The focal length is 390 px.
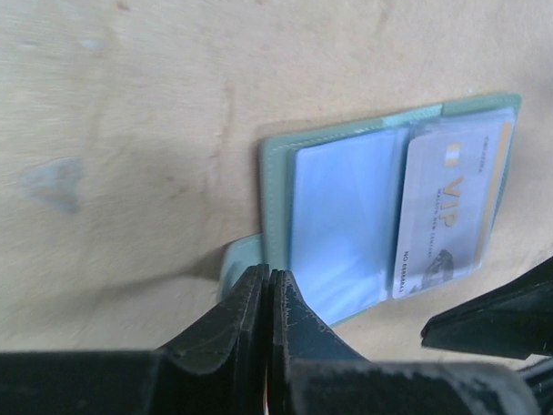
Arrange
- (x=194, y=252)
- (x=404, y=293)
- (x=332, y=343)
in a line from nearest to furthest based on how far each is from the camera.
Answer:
(x=332, y=343) → (x=194, y=252) → (x=404, y=293)

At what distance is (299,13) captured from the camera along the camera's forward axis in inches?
5.43

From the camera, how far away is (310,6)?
13.9 cm

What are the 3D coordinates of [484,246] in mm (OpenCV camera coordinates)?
(122, 23, 225)

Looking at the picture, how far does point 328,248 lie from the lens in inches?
7.02

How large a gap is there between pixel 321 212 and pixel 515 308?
0.088 m

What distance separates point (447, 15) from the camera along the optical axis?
0.566 feet

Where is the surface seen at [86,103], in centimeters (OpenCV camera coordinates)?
(-5.5, -3.0, 11.6)

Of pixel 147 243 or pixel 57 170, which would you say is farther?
pixel 147 243

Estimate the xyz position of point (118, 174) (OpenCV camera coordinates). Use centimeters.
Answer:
(-5.1, -1.1, 12.8)

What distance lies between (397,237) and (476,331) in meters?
0.054

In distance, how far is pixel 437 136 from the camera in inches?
6.99

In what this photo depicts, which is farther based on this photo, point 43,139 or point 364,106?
point 364,106

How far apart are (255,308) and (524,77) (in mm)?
214

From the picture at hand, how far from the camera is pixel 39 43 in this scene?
0.105 meters

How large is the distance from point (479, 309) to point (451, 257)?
0.201 feet

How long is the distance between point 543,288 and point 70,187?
6.86 inches

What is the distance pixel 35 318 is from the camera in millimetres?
131

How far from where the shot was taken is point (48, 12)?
104 millimetres

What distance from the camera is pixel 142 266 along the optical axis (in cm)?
14.3

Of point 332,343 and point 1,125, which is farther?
point 1,125

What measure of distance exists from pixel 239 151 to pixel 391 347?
0.578ft

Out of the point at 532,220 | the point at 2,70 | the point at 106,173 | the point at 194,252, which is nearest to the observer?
the point at 2,70
